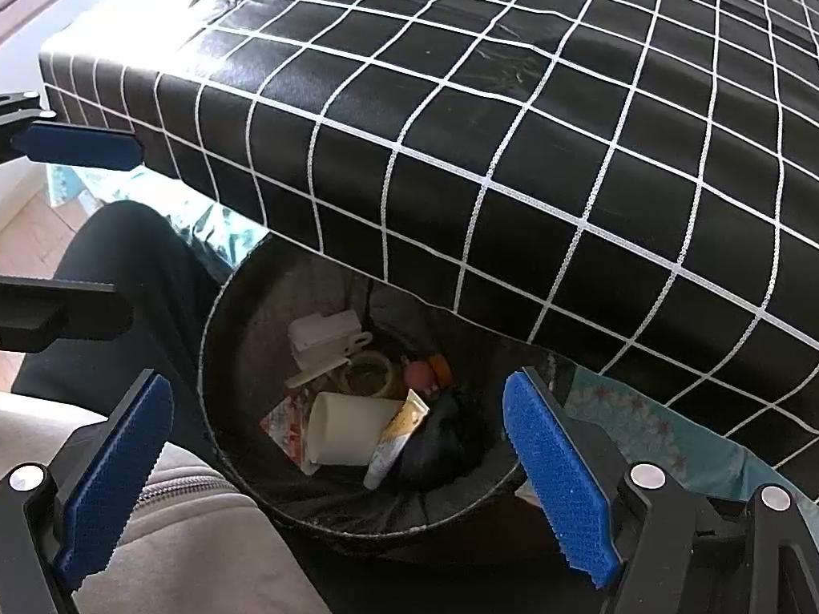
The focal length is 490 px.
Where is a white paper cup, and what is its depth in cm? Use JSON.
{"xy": [345, 425], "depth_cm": 36.9}
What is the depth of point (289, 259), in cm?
37.5
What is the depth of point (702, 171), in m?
0.194
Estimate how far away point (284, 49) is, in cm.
30.0
